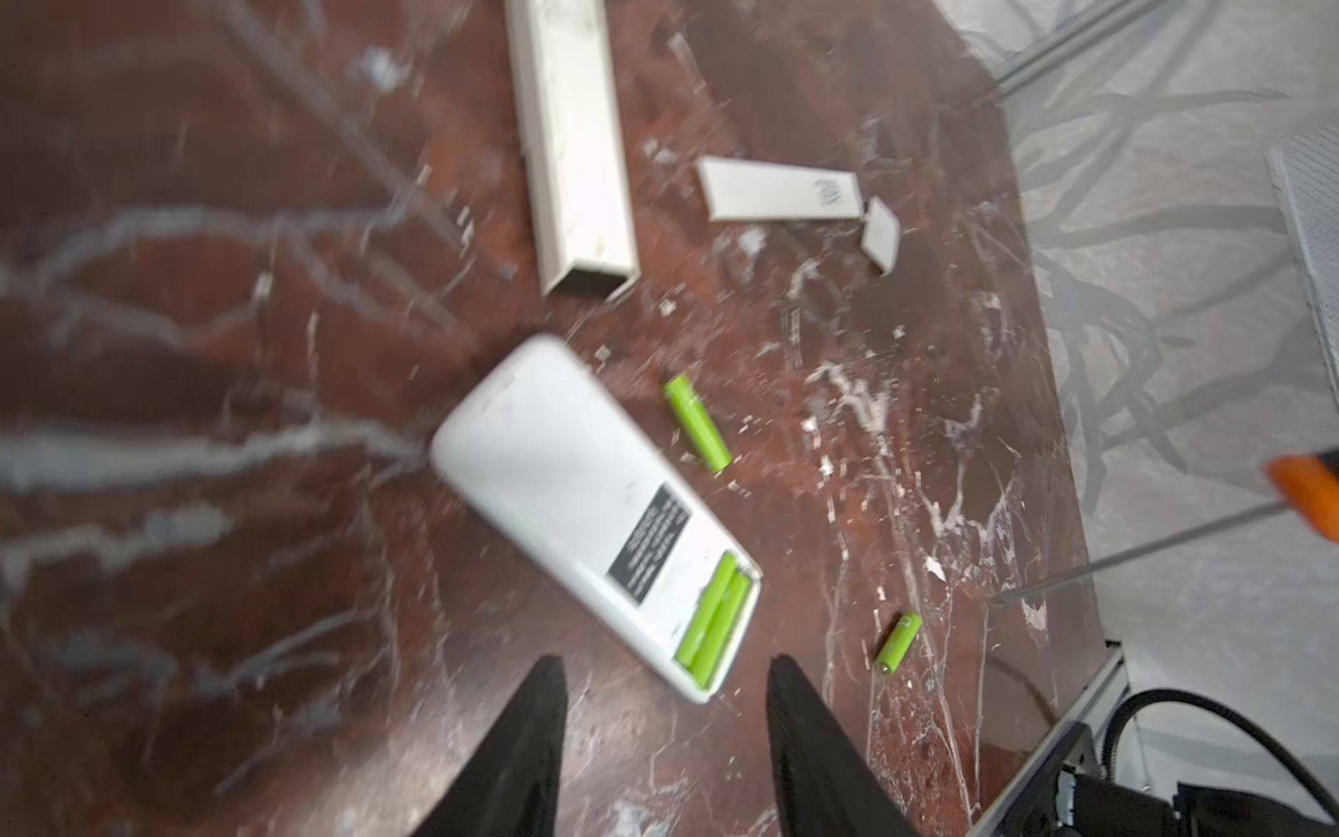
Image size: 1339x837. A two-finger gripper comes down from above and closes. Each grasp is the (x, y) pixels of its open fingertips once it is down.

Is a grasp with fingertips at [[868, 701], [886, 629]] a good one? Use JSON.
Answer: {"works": false, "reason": "slips"}

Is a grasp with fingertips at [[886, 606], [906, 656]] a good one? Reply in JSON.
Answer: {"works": true}

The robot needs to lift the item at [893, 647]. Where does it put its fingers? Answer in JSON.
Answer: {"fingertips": [[881, 598], [902, 678]]}

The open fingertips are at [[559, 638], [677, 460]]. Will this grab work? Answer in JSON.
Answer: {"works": true}

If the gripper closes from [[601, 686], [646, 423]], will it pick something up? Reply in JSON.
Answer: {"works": true}

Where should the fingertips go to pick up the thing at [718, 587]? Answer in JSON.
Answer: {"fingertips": [[549, 628], [665, 445]]}

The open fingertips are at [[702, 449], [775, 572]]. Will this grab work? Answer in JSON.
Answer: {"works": false, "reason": "finger_hits_object"}

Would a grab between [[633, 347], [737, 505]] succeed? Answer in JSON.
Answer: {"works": true}

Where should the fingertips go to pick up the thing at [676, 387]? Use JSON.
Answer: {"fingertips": [[669, 448], [710, 407]]}

